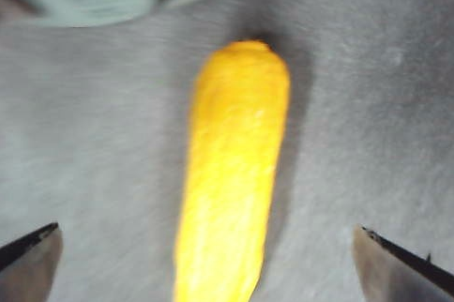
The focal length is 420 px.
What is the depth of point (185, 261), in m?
0.184
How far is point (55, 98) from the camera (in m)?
0.226
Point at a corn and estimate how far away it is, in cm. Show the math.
Position in the image: (231, 193)
Endpoints: (184, 186), (271, 199)
Apparent size = sqrt((271 - 184)^2 + (199 - 186)^2) = 88 px
Actual size: about 3.8 cm
Depth = focal length * actual size / apparent size = 420 * 3.8 / 88 = 18.1 cm
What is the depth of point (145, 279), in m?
0.227
